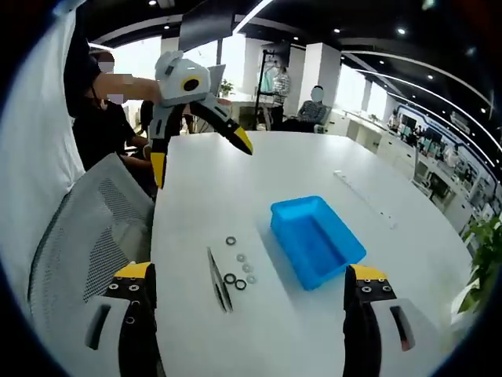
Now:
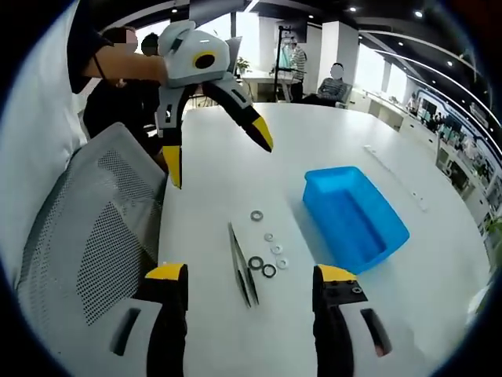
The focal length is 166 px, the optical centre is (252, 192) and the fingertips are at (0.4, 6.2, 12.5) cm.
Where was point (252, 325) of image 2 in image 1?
[227, 329]
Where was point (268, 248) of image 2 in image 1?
[240, 267]
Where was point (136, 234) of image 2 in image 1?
[129, 258]
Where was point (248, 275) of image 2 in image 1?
[224, 288]
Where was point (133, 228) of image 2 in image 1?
[126, 252]
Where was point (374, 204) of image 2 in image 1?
[335, 227]
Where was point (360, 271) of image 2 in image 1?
[318, 283]
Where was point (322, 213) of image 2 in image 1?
[285, 237]
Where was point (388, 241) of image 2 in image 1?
[347, 257]
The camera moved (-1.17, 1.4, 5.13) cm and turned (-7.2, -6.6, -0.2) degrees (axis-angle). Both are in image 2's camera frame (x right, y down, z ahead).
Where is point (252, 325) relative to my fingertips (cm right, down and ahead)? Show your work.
Match in image 1: (227, 329)
Lens distortion: too large to triangulate
Depth ≈ 13.7 cm
Right of the camera ≈ 0.0 cm
Down from the camera ≈ 14.5 cm
From the fingertips = (right, down, depth) - fingertips = (0.0, 14.5, 13.7) - (0.4, 6.2, 12.5) = (-0.4, 8.3, 1.2) cm
Between the fingers? no
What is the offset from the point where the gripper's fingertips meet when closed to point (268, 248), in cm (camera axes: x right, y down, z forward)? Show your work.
Match in image 1: (240, 267)
Lens distortion: small
Without the rotation = (240, 267) rotated by (7.2, 6.6, 0.2) degrees = (259, 243)
Shift in x = 259 - 268 = -9 px, too small to triangulate
Depth ≈ 21.0 cm
Right of the camera ≈ 2.2 cm
Down from the camera ≈ 7.5 cm
From the fingertips = (right, down, depth) - fingertips = (2.2, 7.5, 21.0) - (0.4, 6.2, 12.5) = (1.8, 1.3, 8.5) cm
Between the fingers? no
